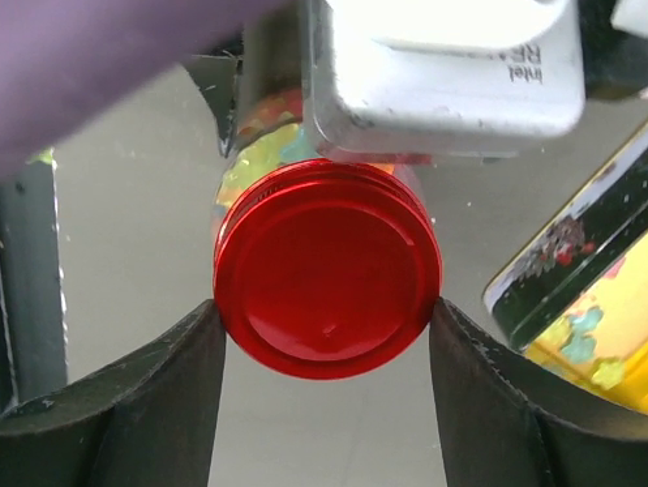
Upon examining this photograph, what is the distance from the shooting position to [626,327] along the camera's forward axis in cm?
30.6

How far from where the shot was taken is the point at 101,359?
30.2 cm

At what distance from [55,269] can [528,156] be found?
10.51 inches

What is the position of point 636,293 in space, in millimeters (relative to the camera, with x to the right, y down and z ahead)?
(186, 30, 295)

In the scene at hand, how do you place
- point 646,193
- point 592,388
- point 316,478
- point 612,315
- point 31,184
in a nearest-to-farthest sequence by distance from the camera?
1. point 646,193
2. point 31,184
3. point 612,315
4. point 592,388
5. point 316,478

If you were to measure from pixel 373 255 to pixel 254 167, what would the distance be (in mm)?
64

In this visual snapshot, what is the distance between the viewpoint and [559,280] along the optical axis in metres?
0.247

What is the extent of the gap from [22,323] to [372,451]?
23.6 cm

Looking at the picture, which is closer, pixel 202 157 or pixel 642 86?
pixel 642 86

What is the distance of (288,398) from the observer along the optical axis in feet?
1.058

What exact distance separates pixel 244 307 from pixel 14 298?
0.227 metres

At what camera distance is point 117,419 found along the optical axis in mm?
69

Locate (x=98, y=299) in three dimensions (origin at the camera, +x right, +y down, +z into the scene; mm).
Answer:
(-124, 31, 285)

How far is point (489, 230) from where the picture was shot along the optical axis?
27.8 centimetres

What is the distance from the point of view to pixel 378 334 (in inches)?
5.65

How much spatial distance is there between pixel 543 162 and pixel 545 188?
15 mm

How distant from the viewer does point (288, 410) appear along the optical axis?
0.327m

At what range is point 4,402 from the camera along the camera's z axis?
1.043 ft

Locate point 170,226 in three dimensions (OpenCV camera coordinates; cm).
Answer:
(-8.0, -0.9, 26.8)

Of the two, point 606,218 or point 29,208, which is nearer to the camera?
point 606,218

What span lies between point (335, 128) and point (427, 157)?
22mm

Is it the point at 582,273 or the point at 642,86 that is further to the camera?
the point at 582,273

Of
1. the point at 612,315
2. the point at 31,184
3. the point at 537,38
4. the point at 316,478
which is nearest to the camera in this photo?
the point at 537,38
